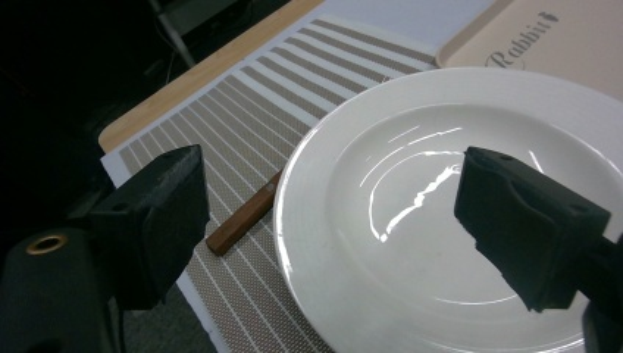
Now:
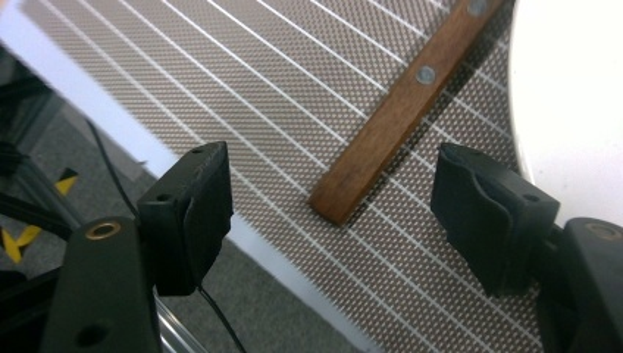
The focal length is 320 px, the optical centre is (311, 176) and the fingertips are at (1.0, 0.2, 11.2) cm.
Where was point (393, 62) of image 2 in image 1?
[262, 180]
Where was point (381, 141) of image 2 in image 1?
[244, 213]
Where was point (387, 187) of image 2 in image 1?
[248, 241]
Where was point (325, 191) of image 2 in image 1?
[214, 234]
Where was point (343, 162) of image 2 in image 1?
[226, 221]
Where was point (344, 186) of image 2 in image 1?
[223, 233]
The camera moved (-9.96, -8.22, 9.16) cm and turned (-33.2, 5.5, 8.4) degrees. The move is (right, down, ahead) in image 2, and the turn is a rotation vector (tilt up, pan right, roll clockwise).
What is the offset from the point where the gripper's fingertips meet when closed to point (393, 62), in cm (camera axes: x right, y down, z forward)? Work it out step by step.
In image 1: (262, 180)
Lens distortion: small
With the camera's turn undone = (262, 180) rotated by (33.2, -5.5, -8.4) degrees = (203, -17)
Parallax in x = 203 − 393 = -190 px
Pixels from centre = 203 − 311 = -108 px
Depth = (focal length × move right − pixels from centre × move ahead) ÷ parallax = (320 × (-9.96) − (-108) × 9.16) ÷ (-190) = (-3187.2 − (-989.28)) ÷ (-190) = -2197.92 ÷ (-190) = 11.6 cm
Right of the camera = (x − centre x) × depth ÷ focal length = (393 − 311) × 11.6 ÷ 320 = 3.0 cm
Down from the camera = (y − centre y) × depth ÷ focal length = (62 − 176) × 11.6 ÷ 320 = -4.1 cm
From the fingertips = (right, down, depth) − fingertips = (3.0, -4.1, 11.6) − (1.0, 0.2, 11.2) = (2.0, -4.3, 0.4) cm
If I closed now, would that point be between the fingertips? no
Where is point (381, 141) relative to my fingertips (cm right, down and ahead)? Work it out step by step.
In image 1: (244, 213)
Lens distortion: small
With the camera's turn undone = (244, 213) rotated by (33.2, -5.5, -8.4) degrees = (194, 29)
Parallax in x = 194 − 381 = -187 px
Pixels from centre = 194 − 311 = -117 px
Depth = (focal length × move right − pixels from centre × move ahead) ÷ parallax = (320 × (-9.96) − (-117) × 9.16) ÷ (-187) = (-3187.2 − (-1071.72)) ÷ (-187) = -2115.48 ÷ (-187) = 11.3 cm
Right of the camera = (x − centre x) × depth ÷ focal length = (381 − 311) × 11.3 ÷ 320 = 2.5 cm
Down from the camera = (y − centre y) × depth ÷ focal length = (141 − 176) × 11.3 ÷ 320 = -1.2 cm
From the fingertips = (right, down, depth) − fingertips = (2.5, -1.2, 11.3) − (1.0, 0.2, 11.2) = (1.5, -1.4, 0.1) cm
If I closed now, would that point be between the fingertips? maybe
